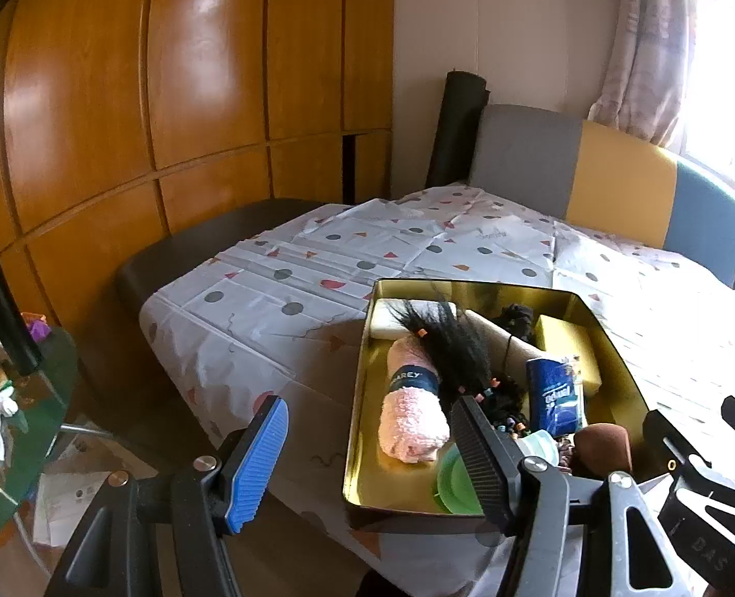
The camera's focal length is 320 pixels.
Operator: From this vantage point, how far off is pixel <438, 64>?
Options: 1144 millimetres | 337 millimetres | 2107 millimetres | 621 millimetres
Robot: 1144 millimetres
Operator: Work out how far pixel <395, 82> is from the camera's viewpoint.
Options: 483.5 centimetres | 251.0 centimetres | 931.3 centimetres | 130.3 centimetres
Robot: 130.3 centimetres
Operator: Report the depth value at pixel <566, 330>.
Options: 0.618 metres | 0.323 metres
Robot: 0.323 metres
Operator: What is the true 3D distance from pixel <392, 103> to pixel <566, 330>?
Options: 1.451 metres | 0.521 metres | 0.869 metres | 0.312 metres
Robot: 1.451 metres
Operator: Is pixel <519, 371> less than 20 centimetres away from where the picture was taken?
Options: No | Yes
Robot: No
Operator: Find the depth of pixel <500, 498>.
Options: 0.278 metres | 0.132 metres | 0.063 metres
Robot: 0.063 metres
